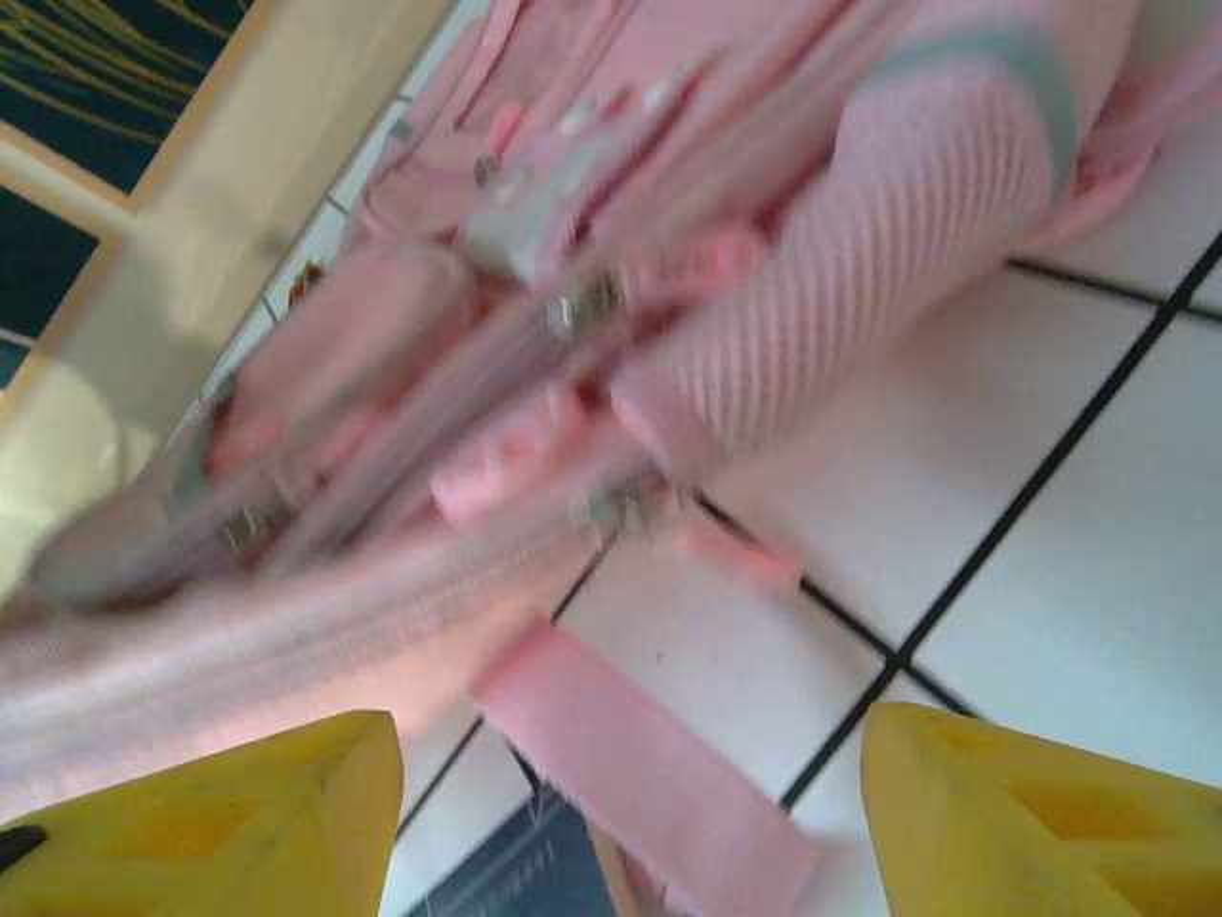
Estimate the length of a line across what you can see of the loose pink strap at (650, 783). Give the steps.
True size ≈ 2.6 cm
Opposite edges: (605, 830), (696, 736)
Apparent size = √((696 − 605)² + (830 − 736)²) = 131 px
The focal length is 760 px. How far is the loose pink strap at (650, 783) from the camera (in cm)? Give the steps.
Depth = focal length × true size / apparent size = 760 × 2.6 / 131 = 15.1 cm
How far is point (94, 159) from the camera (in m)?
0.597
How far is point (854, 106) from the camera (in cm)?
15.5
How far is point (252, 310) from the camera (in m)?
0.653
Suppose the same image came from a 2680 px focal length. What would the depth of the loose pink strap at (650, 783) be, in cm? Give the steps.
Depth = focal length × true size / apparent size = 2680 × 2.6 / 131 = 53.2 cm
